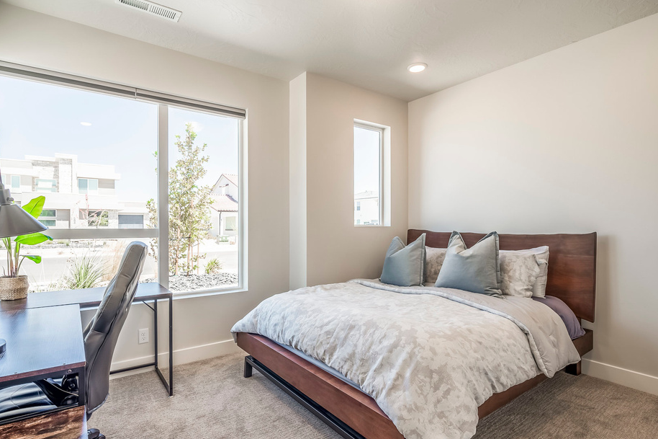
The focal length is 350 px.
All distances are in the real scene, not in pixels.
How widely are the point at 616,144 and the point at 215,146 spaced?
3282 millimetres

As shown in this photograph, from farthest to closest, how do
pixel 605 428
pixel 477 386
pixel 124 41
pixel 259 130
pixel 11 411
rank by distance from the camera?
pixel 259 130, pixel 124 41, pixel 605 428, pixel 477 386, pixel 11 411

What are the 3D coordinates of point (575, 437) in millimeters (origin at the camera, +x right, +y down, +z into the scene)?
(1357, 1202, 1986)

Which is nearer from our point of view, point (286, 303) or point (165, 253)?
point (286, 303)

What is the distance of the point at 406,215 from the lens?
4.30 meters

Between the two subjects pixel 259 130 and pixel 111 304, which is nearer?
pixel 111 304

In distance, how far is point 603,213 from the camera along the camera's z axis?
9.32ft

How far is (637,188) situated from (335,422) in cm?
269

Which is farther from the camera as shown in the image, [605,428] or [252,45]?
[252,45]

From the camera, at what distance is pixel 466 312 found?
2174 millimetres

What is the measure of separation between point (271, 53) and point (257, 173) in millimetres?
1057

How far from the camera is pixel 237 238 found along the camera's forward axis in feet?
11.1

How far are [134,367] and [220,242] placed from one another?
123 centimetres

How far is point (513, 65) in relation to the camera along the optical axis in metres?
3.39

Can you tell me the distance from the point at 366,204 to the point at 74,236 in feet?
9.13

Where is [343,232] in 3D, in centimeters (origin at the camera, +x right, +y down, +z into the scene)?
(14, 14, 365)

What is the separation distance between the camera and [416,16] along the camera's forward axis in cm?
257

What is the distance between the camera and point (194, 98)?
3.09 metres

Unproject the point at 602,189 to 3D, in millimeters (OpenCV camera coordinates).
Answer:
(2117, -226, 2848)

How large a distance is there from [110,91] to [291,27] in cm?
149

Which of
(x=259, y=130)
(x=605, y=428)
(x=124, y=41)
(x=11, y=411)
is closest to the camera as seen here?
(x=11, y=411)

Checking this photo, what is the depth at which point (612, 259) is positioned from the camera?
2797mm

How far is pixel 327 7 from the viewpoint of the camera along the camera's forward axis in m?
2.45
